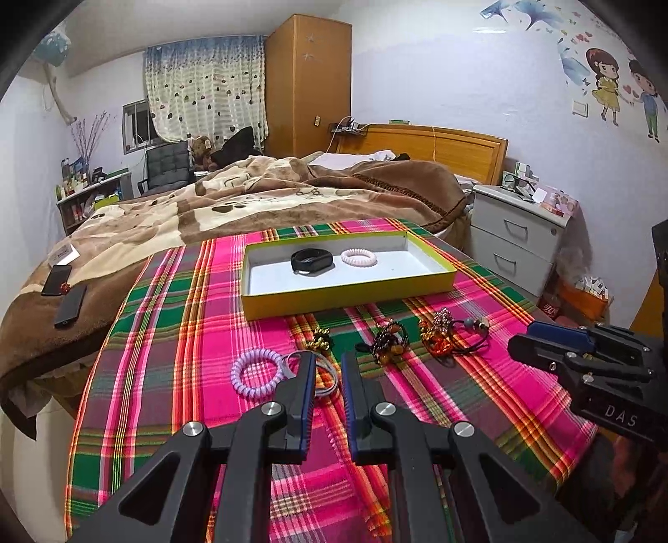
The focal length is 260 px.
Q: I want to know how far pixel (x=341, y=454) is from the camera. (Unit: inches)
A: 6 inches
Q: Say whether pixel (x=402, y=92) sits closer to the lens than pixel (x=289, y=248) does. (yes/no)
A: No
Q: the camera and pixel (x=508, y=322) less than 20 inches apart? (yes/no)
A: Yes
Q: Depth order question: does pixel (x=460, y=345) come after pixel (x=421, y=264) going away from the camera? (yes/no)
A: No
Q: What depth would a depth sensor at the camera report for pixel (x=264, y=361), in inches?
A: 9 inches
